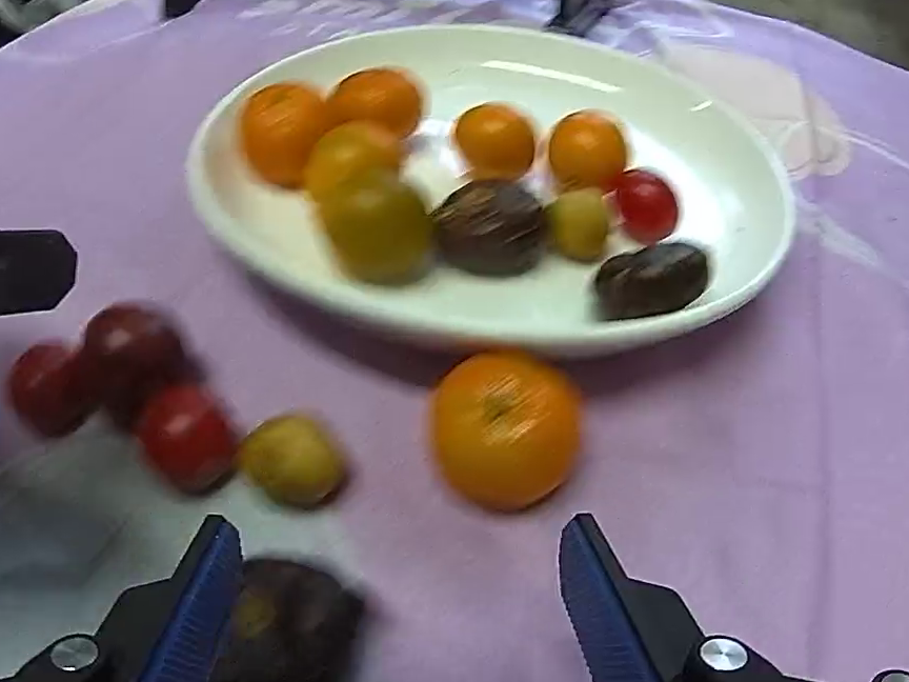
Horizontal move in the image needed to bring the dark red fruit at (130,347) to the white oval plate at (713,149): right.
Distance to the camera of the white oval plate at (713,149), compared with the dark passion fruit at (282,640): farther.
Judged by distance to the camera, the dark red fruit at (130,347) versus the white oval plate at (713,149) is closer.
